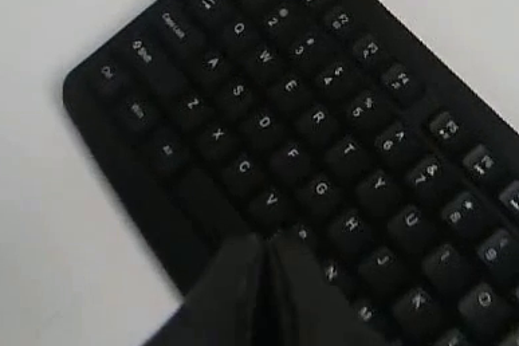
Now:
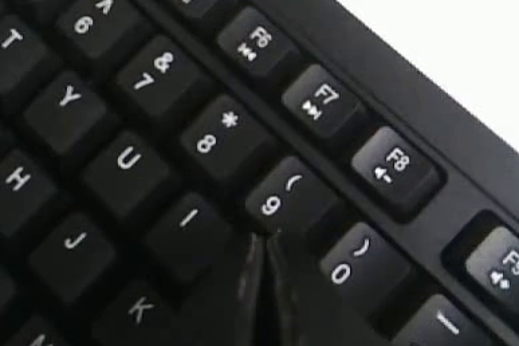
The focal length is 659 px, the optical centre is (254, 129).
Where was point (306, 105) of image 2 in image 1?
[512, 201]
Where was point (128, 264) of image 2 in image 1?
[410, 276]
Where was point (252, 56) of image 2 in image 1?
[482, 172]
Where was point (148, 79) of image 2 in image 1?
[423, 178]
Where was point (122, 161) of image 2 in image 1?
[408, 221]
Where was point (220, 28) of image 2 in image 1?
[464, 154]
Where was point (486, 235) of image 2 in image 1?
out of view
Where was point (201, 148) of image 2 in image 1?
[452, 218]
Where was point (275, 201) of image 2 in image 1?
[493, 251]
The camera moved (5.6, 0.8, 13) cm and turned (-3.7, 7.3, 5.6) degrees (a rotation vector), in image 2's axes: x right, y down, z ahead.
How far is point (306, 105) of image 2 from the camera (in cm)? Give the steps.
In image 1: (512, 201)
Lens distortion: small
With the camera's turn undone = (512, 201) rotated by (3.7, -7.3, -5.6) degrees = (422, 136)
Parallax in x = 422 - 306 = 116 px
Pixels from centre = 422 - 254 = 168 px
Depth = (focal length * move right - pixels from centre * move ahead) / parallax = (659 * 5.6 - 168 * 13) / 116 = (3690.4 - 2184) / 116 = 1506.4 / 116 = 13.0 cm
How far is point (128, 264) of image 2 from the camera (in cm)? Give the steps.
In image 1: (410, 276)
Lens distortion: small
With the camera's turn undone = (410, 276) rotated by (3.7, -7.3, -5.6) degrees = (333, 218)
Parallax in x = 333 - 128 = 205 px
Pixels from centre = 333 - 254 = 79 px
Depth = (focal length * move right - pixels from centre * move ahead) / parallax = (659 * 5.6 - 79 * 13) / 205 = (3690.4 - 1027) / 205 = 2663.4 / 205 = 13.0 cm
